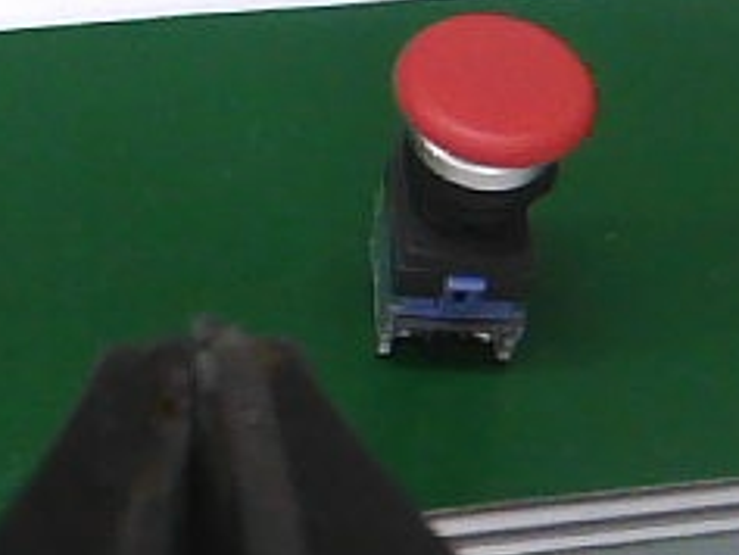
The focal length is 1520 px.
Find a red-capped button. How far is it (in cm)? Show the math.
Pixel: (497, 91)
Opposite edges: (397, 90), (594, 90)
Apparent span = 594 − 397 = 197 px
Physical span ≈ 3.7 cm
Distance = focal length × physical span ÷ apparent span = 1520 × 3.7 ÷ 197 = 28.5 cm
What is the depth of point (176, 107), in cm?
38.4
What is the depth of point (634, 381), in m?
0.330
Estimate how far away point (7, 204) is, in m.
0.362
